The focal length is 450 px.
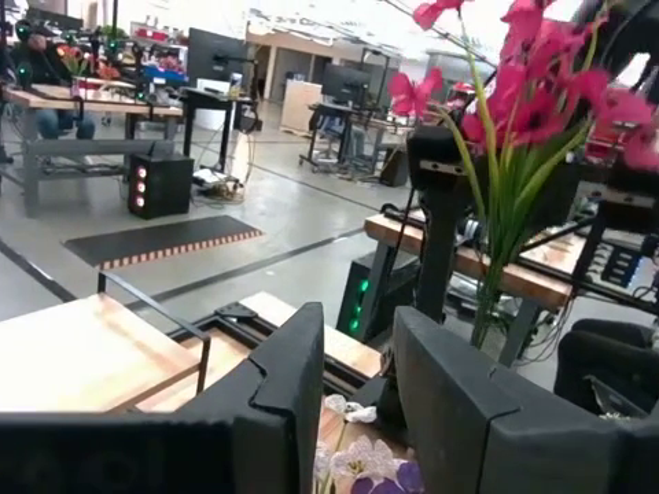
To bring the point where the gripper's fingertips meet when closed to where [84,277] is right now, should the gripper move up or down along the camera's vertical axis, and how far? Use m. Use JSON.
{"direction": "down", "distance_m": 0.161}

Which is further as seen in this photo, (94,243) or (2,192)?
(2,192)

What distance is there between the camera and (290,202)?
4.793 metres

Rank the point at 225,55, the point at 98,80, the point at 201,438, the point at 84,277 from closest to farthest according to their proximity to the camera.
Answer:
the point at 201,438 < the point at 84,277 < the point at 98,80 < the point at 225,55

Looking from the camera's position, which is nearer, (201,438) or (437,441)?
(201,438)

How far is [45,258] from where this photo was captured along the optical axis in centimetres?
268.1

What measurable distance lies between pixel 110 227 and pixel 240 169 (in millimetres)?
1987

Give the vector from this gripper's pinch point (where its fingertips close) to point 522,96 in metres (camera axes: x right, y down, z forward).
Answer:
(0.123, -0.122, 0.194)

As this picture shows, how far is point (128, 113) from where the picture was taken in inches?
141.71

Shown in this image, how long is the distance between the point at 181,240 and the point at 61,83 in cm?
149.2

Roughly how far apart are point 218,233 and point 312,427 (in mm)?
3654

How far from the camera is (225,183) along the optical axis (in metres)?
4.450

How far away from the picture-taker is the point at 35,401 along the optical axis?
401mm

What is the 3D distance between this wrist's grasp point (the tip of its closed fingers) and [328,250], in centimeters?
365.9

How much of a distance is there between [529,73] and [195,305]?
2.492 meters

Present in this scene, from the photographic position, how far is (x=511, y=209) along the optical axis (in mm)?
306

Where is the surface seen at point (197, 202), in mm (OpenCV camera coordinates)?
(-1263, -425, 4223)

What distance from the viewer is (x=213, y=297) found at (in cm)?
269.5

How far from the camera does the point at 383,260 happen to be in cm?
181.8

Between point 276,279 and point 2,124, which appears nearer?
point 276,279

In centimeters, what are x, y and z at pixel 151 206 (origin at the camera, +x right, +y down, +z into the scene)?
(-146.2, -33.3, 363.1)

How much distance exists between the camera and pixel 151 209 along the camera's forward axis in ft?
11.938

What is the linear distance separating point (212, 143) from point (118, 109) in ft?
5.693

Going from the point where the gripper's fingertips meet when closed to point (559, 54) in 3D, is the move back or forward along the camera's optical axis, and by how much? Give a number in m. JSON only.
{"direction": "forward", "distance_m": 0.179}

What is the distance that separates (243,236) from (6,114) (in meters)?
2.001

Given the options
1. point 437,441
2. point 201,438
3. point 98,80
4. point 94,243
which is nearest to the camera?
point 201,438

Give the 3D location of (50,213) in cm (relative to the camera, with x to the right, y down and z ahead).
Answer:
(-209.8, -25.3, 328.7)
